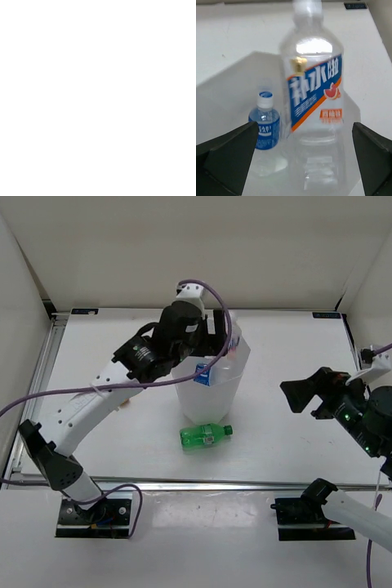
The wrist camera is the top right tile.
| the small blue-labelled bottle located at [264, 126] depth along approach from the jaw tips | 9.1 centimeters |
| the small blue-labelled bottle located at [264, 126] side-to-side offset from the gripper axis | 8.1 centimeters left |
